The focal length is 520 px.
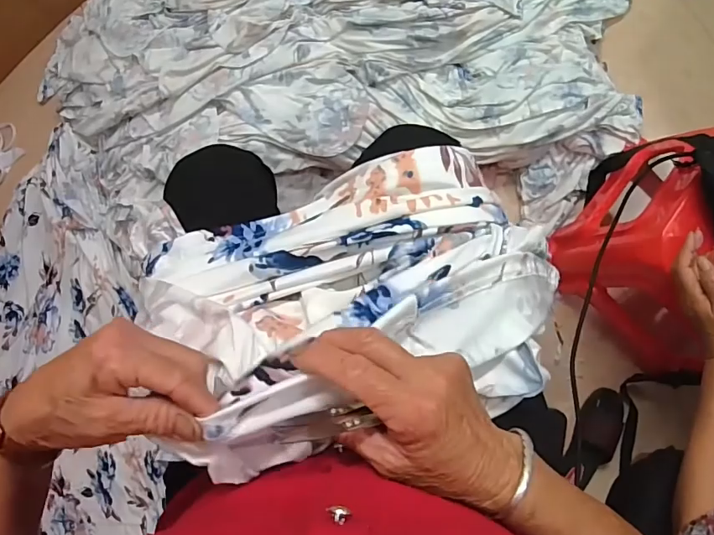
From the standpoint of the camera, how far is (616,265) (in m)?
0.65

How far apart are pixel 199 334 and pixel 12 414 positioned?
160 mm

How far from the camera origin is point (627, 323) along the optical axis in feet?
2.33

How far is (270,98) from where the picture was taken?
69.1 centimetres

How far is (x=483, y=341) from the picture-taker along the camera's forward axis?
13.64 inches

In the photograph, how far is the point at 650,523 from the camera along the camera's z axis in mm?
463

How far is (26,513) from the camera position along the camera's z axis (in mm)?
232

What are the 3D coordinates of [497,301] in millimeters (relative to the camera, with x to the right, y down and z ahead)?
(100, 23, 359)

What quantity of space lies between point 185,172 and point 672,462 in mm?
619

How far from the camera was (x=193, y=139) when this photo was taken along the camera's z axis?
0.70 meters

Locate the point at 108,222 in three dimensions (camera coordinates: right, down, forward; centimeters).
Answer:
(-39.9, -8.8, 76.6)

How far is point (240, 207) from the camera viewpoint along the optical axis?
438 mm

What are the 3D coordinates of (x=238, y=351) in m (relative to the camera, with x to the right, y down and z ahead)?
(-0.078, 0.054, 0.330)

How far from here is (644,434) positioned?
30.73 inches

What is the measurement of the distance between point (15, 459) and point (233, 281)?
20.3cm

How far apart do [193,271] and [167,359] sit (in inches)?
6.40

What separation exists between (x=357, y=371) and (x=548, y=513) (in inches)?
5.81
